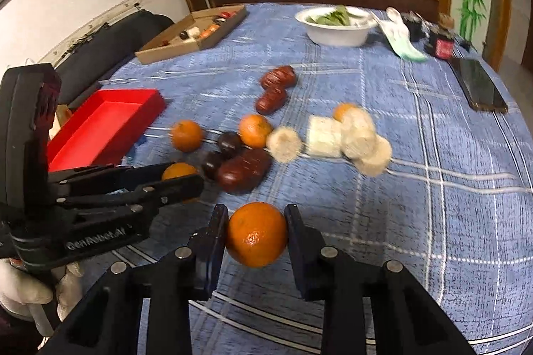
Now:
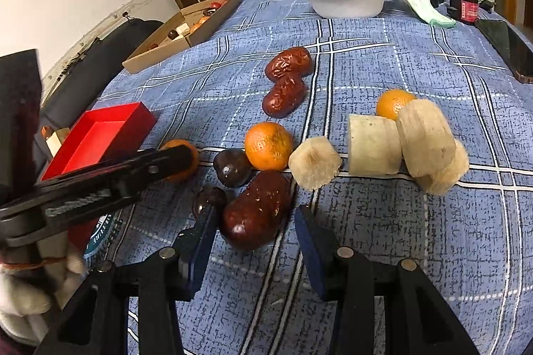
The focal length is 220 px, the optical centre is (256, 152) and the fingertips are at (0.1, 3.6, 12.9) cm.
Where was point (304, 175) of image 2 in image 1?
[276, 149]
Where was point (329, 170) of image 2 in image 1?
[294, 150]
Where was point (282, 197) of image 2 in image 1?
[262, 164]
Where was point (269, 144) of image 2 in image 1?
[256, 128]
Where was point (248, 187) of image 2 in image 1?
[238, 154]
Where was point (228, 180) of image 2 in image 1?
[225, 151]
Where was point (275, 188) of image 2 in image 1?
[256, 155]
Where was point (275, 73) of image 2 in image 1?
[267, 83]
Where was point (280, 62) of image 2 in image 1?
[271, 76]
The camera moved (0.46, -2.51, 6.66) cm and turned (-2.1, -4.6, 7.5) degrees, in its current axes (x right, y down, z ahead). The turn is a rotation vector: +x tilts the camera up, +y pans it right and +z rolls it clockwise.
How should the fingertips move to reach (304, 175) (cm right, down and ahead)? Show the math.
Match in image 1: (276, 149)
Lens distortion: small
With the camera's turn undone = (276, 149) rotated by (2.1, 4.6, -7.5) degrees = (293, 137)
Disparity in y = 137 - 175 = -38 px
Pixels from centre = 137 - 152 = -15 px
Depth = (focal length * move down - pixels from centre * move ahead) / disparity = (220 * (-2.51) - (-15) * 6.66) / (-38) = (-552.2 - (-99.9)) / (-38) = -452.3 / (-38) = 11.9 cm
Right of the camera = (x - centre x) * depth / focal length = (304 - 256) * 11.9 / 220 = 2.6 cm
Down from the camera = (y - centre y) * depth / focal length = (175 - 152) * 11.9 / 220 = 1.2 cm
Offset = (right, down, depth) - fingertips = (2.6, 1.2, 11.9) - (0.1, 3.6, 12.9) = (2.5, -2.4, -1.0) cm
Between the fingers? no
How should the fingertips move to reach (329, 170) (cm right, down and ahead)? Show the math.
Match in image 1: (294, 150)
Lens distortion: small
With the camera's turn undone = (294, 150) rotated by (2.1, 4.6, -7.5) degrees = (311, 136)
Disparity in y = 136 - 170 = -34 px
Pixels from centre = 136 - 152 = -16 px
Depth = (focal length * move down - pixels from centre * move ahead) / disparity = (220 * (-2.51) - (-16) * 6.66) / (-34) = (-552.2 - (-106.56)) / (-34) = -445.64 / (-34) = 13.1 cm
Right of the camera: about 4.6 cm
Down from the camera: about 1.1 cm
Offset = (right, down, depth) - fingertips = (4.6, 1.1, 13.1) - (0.1, 3.6, 12.9) = (4.5, -2.5, 0.2) cm
Between the fingers? no
